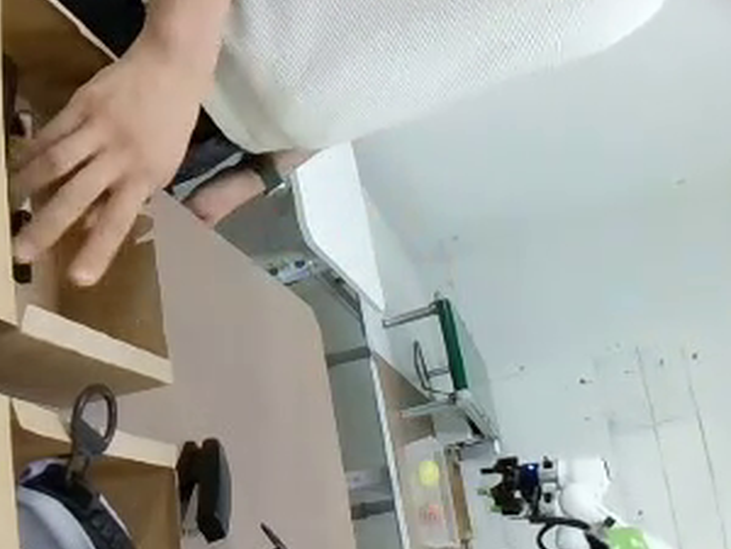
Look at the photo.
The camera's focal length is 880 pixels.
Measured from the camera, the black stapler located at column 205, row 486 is 73 cm away.
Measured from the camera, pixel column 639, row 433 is 361 cm away.
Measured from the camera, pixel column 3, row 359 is 45 cm away.
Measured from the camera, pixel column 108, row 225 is 52 cm away.
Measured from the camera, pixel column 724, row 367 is 361 cm away.
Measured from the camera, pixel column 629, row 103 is 336 cm away.
